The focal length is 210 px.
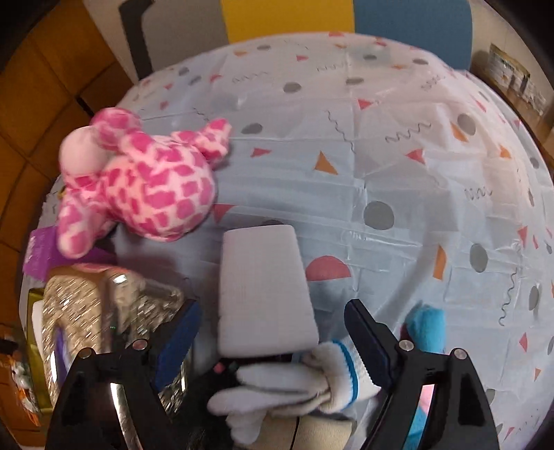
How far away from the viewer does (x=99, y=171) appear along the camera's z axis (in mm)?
178

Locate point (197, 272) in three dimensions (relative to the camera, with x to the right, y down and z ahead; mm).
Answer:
(-70, 29, 190)

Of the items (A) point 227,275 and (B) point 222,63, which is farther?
(B) point 222,63

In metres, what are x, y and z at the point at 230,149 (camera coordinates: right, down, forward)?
(-0.053, -0.120, 0.254)

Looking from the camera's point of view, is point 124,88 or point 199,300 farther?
point 124,88

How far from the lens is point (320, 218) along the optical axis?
187 mm

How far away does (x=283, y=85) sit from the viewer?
0.286 m

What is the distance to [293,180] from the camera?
21.0cm

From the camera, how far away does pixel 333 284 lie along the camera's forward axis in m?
0.164

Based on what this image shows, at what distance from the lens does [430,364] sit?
0.053 metres

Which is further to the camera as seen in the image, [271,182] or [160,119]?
[160,119]

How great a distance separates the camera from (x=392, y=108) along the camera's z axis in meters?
0.207

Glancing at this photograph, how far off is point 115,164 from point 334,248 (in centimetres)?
21.5

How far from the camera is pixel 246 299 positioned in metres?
0.128

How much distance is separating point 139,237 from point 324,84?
0.348 meters

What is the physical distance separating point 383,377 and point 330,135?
249mm

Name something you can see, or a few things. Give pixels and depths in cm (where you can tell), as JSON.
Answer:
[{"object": "blue band", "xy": [351, 369]}, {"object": "pink checked plush", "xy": [145, 183], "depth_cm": 13.5}, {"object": "white rectangular block", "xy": [263, 287], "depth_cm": 13.2}]

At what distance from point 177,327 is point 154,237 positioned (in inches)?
6.09
